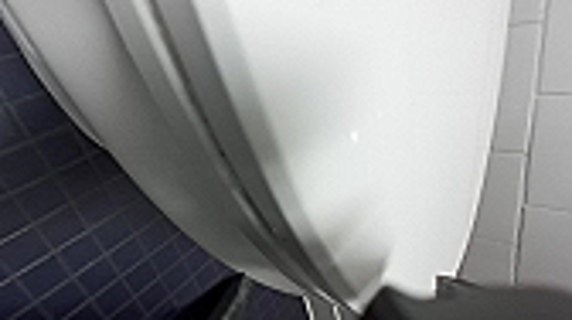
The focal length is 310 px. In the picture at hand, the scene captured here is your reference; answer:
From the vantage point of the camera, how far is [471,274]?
1.681 feet

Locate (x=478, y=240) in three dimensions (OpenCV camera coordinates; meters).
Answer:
(0.307, 0.112, 0.475)

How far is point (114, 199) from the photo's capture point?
500 mm

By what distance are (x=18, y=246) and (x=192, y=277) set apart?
0.968 ft

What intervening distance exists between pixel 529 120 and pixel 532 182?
0.084 meters

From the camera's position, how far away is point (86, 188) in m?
0.471

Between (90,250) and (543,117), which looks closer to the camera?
(543,117)

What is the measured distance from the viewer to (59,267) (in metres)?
0.450

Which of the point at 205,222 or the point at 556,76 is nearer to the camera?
the point at 205,222

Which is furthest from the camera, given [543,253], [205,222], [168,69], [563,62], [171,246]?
[171,246]

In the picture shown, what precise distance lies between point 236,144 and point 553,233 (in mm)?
494

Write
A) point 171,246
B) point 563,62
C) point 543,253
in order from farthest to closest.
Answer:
1. point 171,246
2. point 543,253
3. point 563,62

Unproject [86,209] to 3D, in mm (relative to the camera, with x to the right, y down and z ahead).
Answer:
(-303, 64, 473)

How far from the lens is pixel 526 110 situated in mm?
362

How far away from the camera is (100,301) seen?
1.621 ft

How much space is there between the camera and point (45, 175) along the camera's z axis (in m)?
0.432

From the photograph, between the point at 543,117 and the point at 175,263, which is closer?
the point at 543,117

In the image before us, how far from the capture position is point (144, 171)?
0.138 meters

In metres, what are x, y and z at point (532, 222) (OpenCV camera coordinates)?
(0.342, 0.074, 0.412)

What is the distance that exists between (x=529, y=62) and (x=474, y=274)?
341mm

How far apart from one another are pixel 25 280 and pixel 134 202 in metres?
0.176

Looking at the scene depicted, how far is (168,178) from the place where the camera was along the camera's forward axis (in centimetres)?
13.4

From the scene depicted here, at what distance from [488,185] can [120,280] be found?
595 mm
